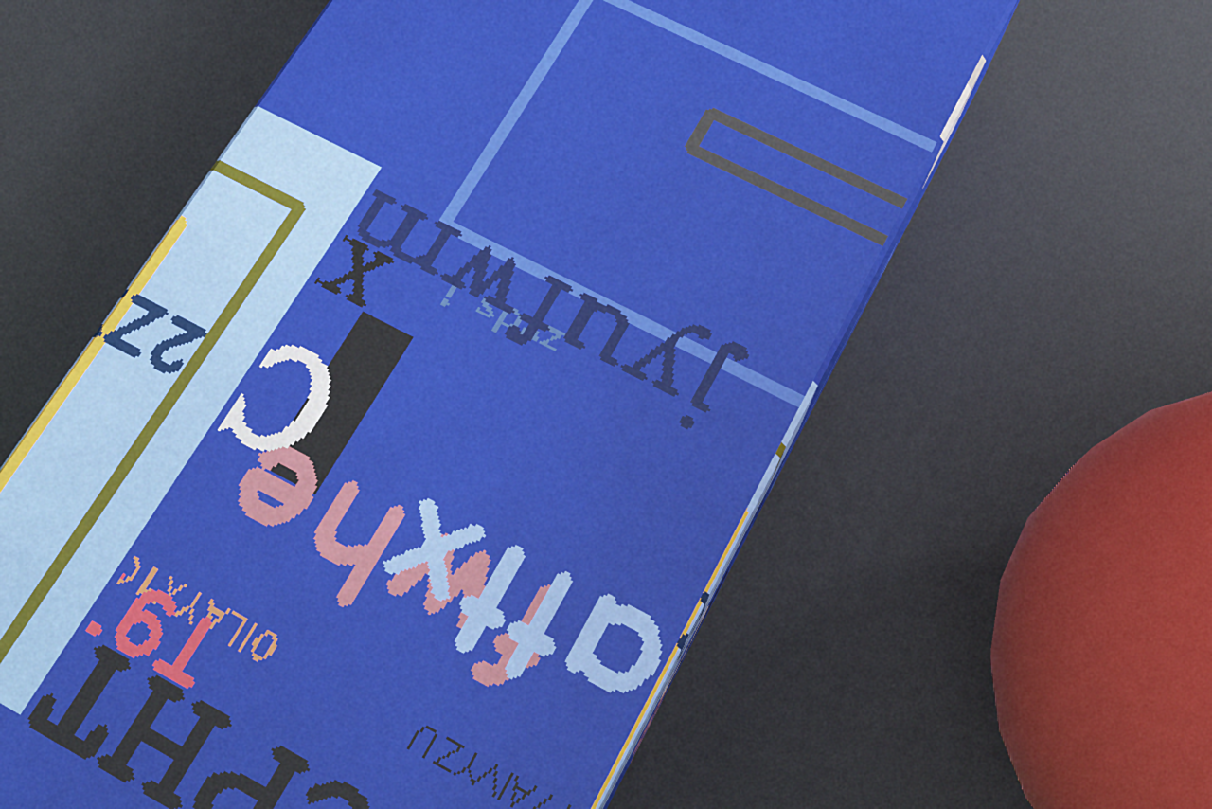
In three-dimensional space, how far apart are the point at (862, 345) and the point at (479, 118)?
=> 0.075 m
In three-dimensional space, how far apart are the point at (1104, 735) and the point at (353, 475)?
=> 0.095 m
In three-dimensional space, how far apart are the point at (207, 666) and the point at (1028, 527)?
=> 0.106 m
